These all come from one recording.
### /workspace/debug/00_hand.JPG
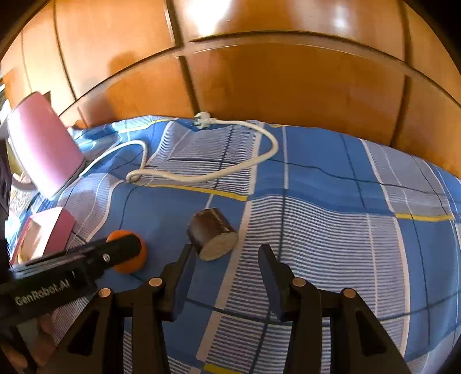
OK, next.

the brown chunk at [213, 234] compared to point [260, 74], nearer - the brown chunk at [213, 234]
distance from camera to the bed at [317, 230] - 13.8cm
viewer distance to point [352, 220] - 13.9cm
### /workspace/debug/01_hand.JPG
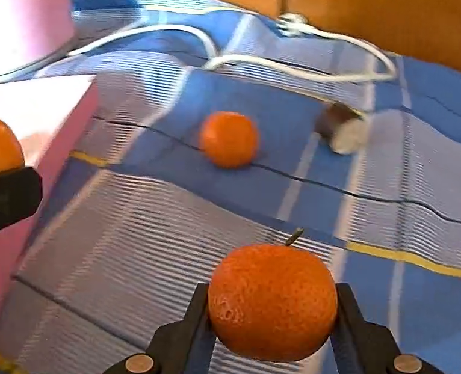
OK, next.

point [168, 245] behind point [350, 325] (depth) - 12.7cm
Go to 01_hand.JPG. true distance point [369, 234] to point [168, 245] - 12.5cm
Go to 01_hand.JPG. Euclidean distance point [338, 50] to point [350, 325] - 36.9cm
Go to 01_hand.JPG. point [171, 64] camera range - 34.3cm
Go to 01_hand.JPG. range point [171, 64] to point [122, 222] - 18.1cm
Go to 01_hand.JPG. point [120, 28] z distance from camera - 47.8cm
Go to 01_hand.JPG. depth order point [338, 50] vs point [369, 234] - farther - point [338, 50]
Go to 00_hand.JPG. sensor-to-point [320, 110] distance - 23.6cm
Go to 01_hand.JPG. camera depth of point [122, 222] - 22.8cm
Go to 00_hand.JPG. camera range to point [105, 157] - 29.5cm
